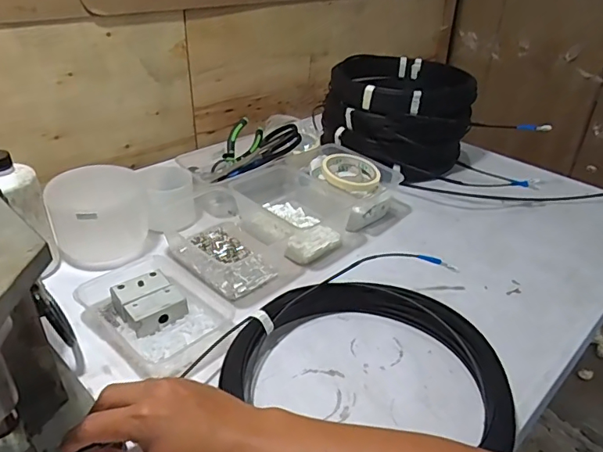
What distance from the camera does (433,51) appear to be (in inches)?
63.08

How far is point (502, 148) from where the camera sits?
1.53 m

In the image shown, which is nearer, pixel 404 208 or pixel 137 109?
pixel 404 208

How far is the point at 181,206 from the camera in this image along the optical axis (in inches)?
29.14

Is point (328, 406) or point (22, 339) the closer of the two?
point (22, 339)

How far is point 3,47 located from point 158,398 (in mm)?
699

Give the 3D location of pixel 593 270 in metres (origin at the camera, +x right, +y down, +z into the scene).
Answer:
(0.410, 0.062, 0.658)

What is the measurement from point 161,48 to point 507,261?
76.2 centimetres

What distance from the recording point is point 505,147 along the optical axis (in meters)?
1.52

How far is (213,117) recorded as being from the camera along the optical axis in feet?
3.71

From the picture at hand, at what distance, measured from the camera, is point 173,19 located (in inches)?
37.89

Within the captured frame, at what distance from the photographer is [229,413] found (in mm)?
373

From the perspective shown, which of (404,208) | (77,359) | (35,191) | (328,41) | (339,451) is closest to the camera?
(339,451)

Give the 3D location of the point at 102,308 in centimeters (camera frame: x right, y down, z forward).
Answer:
(-24.1, 10.0, 59.5)

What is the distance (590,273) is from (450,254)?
19.2cm

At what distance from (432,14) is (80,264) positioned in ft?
4.48

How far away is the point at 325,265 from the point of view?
2.255 ft

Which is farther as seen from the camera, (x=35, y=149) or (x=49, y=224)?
(x=35, y=149)

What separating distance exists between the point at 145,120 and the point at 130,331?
0.58 m

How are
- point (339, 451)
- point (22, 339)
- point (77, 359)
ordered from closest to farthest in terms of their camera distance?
point (339, 451), point (22, 339), point (77, 359)

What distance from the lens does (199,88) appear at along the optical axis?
3.524 feet

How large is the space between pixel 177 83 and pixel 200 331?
64.8 centimetres

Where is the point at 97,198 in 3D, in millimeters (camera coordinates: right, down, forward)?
(-275, -38, 663)
